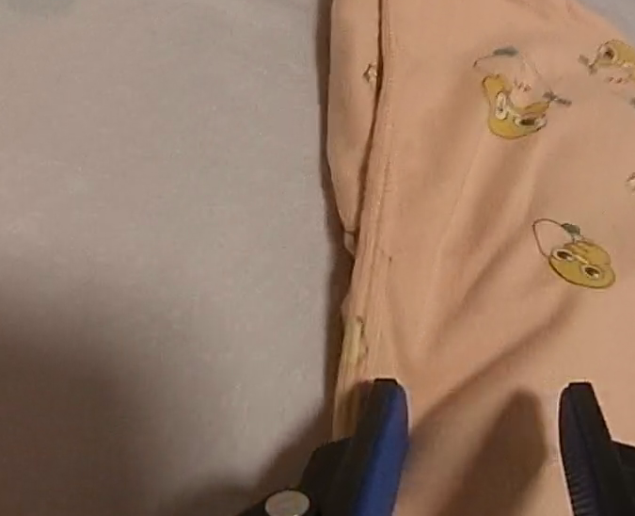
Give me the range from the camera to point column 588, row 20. 8.8 in.
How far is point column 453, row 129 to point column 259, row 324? 3.2 in.
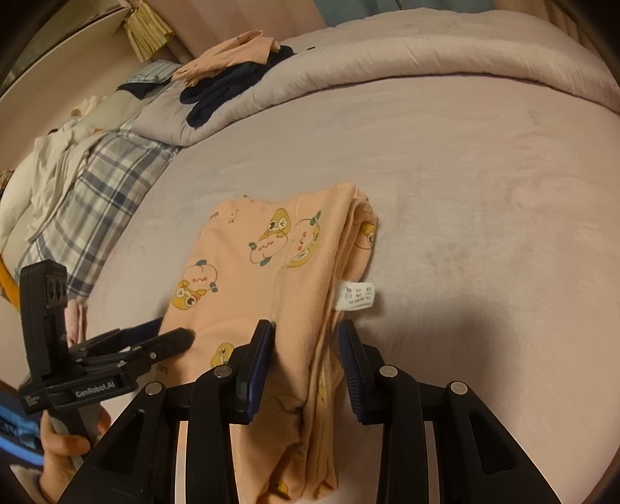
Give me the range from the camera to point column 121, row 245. 14.8 in.
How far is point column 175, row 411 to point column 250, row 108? 18.1 in.
